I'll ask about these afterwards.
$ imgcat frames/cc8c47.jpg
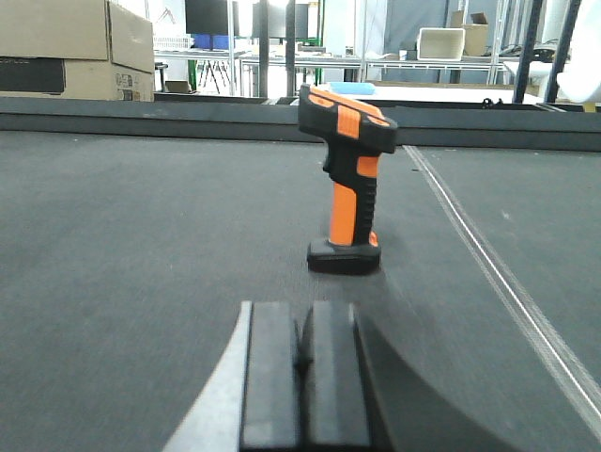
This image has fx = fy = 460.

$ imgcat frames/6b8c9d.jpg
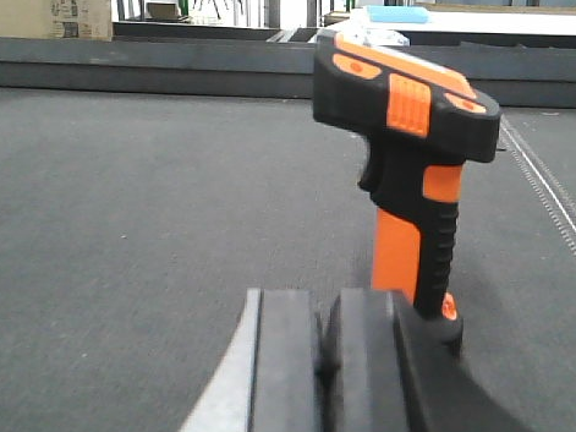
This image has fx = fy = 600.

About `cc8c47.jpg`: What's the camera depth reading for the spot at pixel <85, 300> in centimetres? 42.3 centimeters.
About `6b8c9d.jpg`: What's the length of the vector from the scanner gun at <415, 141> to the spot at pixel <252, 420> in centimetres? 22.0 centimeters.
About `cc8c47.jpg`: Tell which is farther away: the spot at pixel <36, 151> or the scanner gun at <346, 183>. The spot at pixel <36, 151>.
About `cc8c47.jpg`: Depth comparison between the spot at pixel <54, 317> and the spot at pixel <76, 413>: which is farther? The spot at pixel <54, 317>.
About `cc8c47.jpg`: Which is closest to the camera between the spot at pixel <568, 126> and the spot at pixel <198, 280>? The spot at pixel <198, 280>.
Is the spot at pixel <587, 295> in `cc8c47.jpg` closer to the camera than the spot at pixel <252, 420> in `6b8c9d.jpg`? No.
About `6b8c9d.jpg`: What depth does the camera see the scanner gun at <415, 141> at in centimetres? 28.6 centimeters.
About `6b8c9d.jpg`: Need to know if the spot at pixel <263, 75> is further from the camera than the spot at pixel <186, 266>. Yes.
